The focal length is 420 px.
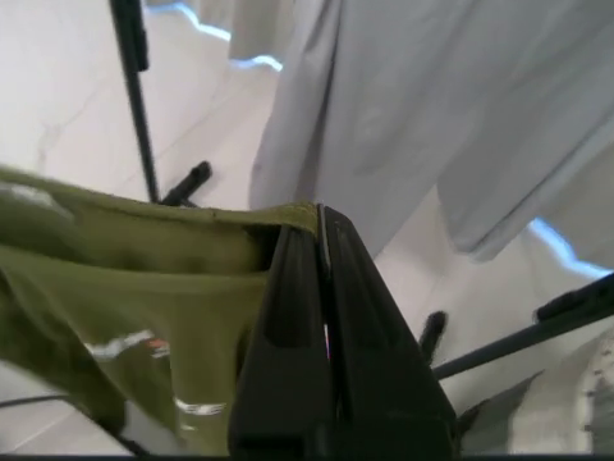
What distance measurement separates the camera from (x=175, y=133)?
3.820 ft

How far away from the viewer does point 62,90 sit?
1.155 m

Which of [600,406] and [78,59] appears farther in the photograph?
[78,59]

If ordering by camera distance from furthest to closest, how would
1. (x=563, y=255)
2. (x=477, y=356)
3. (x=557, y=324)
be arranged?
(x=563, y=255) > (x=477, y=356) > (x=557, y=324)

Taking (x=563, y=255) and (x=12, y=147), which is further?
(x=563, y=255)

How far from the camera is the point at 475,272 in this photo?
3.801 feet

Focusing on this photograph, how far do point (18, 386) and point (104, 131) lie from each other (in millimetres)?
681

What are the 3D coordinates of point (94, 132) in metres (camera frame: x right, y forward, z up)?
(-0.593, 1.105, 0.273)

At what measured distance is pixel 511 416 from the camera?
2.089ft

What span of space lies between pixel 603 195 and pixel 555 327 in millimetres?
692

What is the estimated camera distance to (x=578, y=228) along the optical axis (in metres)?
1.174

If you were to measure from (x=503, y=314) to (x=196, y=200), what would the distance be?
856 mm

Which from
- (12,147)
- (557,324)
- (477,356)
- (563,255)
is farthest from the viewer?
(563,255)

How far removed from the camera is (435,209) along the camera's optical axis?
124.0cm

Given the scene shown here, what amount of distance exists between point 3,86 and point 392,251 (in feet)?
3.916

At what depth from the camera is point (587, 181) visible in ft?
3.458

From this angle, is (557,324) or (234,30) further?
(234,30)

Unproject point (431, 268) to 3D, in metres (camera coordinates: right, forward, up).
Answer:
(0.333, 1.134, -0.101)

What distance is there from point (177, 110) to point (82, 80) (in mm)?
303

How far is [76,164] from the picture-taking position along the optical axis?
1.043 m

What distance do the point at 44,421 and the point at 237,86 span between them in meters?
1.074

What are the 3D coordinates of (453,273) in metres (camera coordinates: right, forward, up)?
(0.393, 1.141, -0.115)

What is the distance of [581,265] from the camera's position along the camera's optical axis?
1.231 meters
